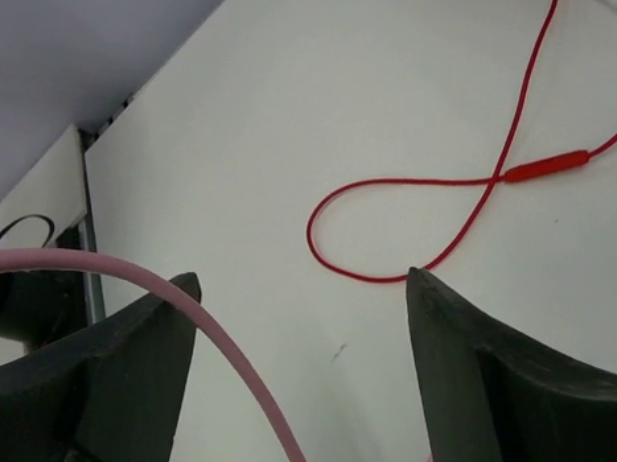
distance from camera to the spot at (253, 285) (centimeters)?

About 36.5 cm.

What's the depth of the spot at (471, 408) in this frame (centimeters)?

About 8.9 cm.

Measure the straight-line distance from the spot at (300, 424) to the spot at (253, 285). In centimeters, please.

About 10.4 cm.

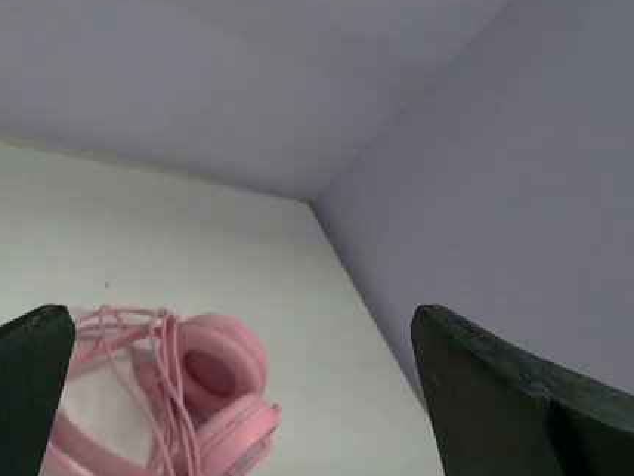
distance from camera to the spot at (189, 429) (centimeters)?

About 44.7 cm.

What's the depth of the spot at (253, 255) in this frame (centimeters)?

About 80.7 cm.

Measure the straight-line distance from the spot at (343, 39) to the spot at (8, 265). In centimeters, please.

About 49.5 cm.

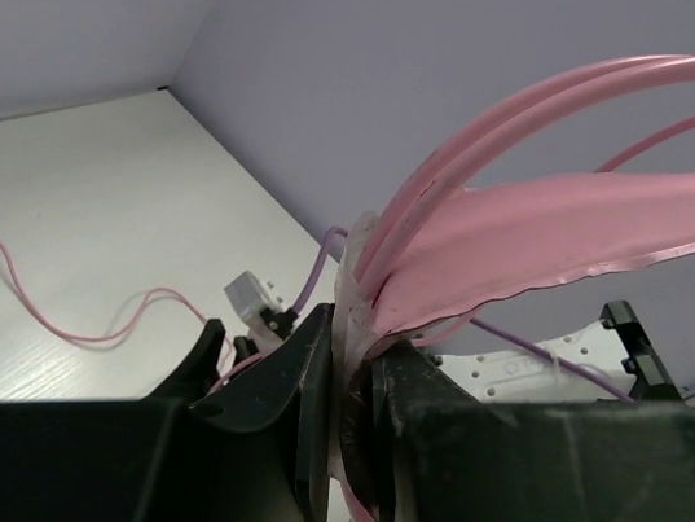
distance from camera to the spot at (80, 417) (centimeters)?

About 3.5 cm.

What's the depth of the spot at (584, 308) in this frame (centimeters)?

About 84.6 cm.

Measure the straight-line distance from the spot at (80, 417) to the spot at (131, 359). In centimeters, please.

About 62.6 cm.

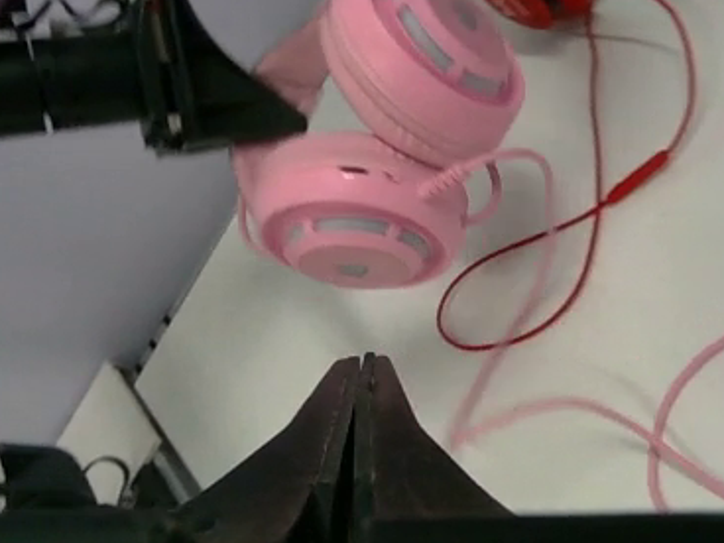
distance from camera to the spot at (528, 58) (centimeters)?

About 55.2 cm.

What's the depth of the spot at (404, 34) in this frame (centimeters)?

About 32.4 cm.

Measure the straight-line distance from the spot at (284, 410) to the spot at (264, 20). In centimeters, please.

About 42.3 cm.

